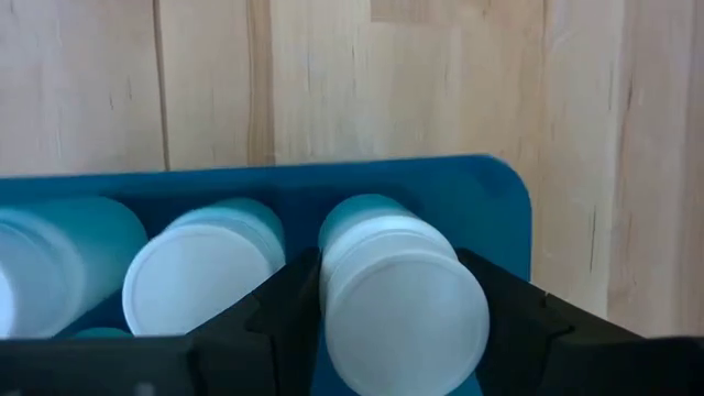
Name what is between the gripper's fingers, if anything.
A white-capped bottle or container
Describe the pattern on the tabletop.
Wood grain with plank seams
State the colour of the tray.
The tray is dark blue.
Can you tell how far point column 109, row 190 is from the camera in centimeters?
13.0
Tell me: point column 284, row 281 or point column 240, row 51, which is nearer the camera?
point column 284, row 281
